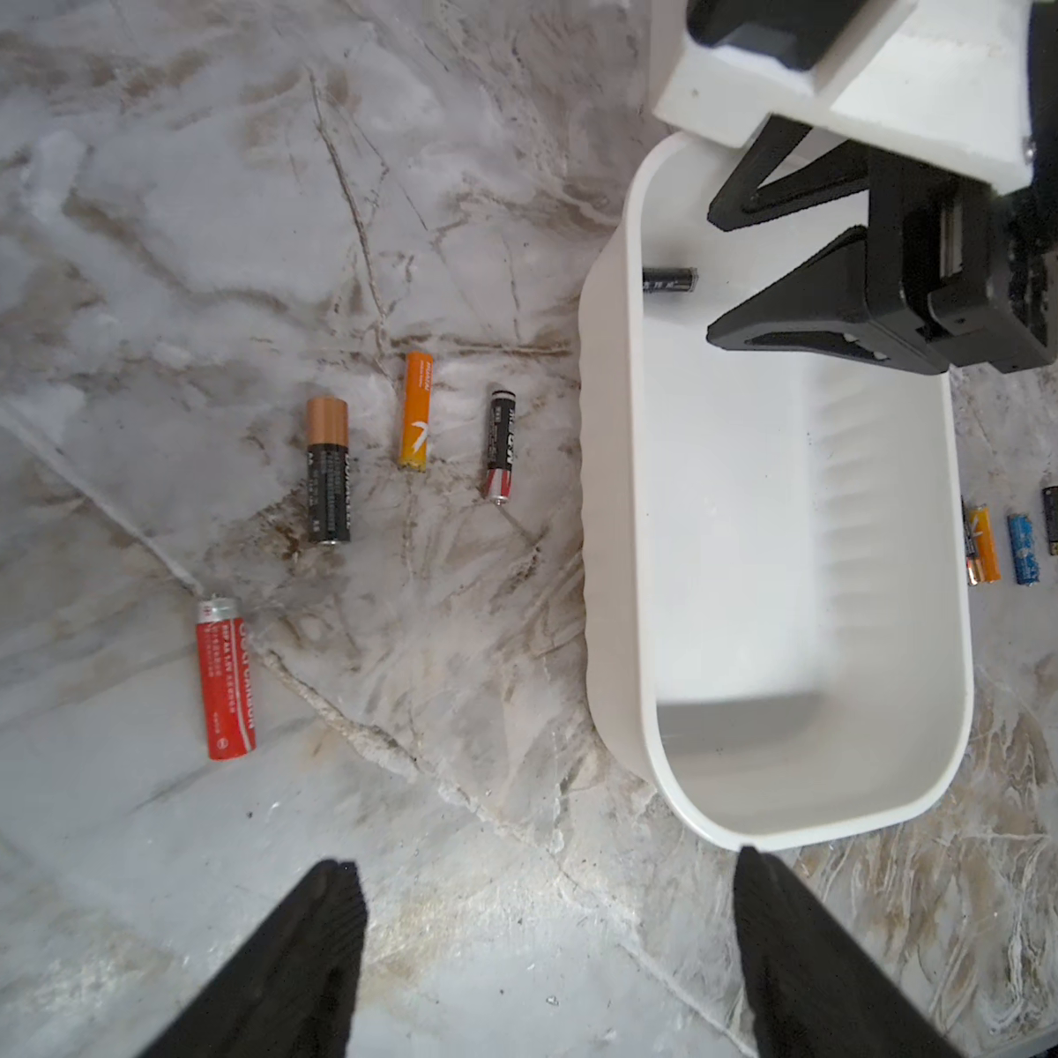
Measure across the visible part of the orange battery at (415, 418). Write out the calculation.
Actual size ≈ 4.2 cm
Endpoints: (411, 468), (422, 352)
Size in pixels = √((422 - 411)² + (468 - 352)²) = 117 px
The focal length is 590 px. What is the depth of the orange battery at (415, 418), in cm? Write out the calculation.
Distance from the camera = focal length · actual size / size in pixels = 590 · 4.2 / 117 = 21.2 cm
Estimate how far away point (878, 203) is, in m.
0.15
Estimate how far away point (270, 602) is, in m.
0.21
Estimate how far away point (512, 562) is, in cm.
24.2
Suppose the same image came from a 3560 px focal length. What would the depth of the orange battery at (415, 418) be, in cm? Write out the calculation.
Distance from the camera = focal length · actual size / size in pixels = 3560 · 4.2 / 117 = 127.8 cm
